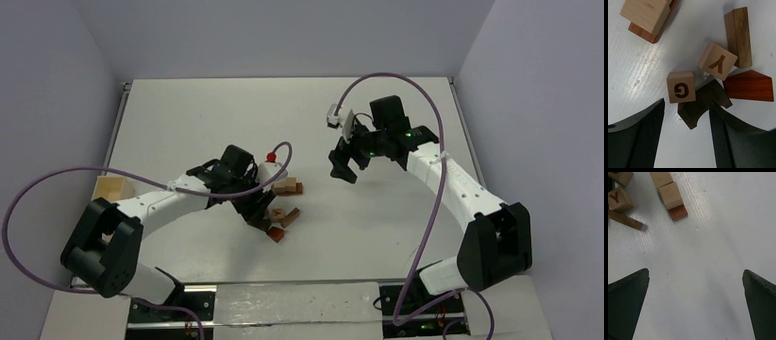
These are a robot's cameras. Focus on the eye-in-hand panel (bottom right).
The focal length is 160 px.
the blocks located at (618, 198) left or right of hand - Left.
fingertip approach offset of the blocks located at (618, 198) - 16 centimeters.
